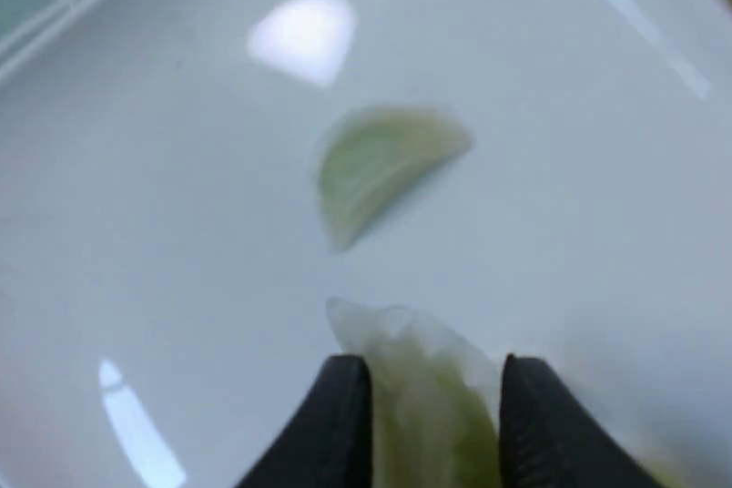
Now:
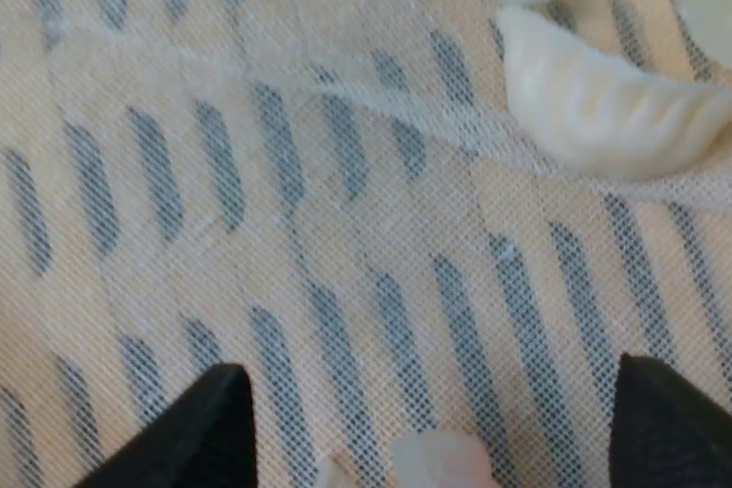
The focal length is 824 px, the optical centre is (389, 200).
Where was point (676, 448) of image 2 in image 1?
on the gripper
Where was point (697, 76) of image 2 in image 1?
out of view
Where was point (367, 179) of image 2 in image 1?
out of view
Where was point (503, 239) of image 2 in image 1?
out of view
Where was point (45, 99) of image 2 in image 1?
out of view
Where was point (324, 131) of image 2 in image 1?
out of view
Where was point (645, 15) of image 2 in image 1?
out of view
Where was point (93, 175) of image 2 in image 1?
out of view
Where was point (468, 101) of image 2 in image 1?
out of view
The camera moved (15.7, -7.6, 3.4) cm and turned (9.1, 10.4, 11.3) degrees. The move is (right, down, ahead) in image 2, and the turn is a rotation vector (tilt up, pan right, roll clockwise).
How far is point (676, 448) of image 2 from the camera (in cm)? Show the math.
Same point in image 1: it moves with the camera, so can't triangulate
Depth ≈ 9.1 cm
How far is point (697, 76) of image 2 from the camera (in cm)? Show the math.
Same point in image 1: out of view, so can't triangulate
Depth ≈ 18.1 cm
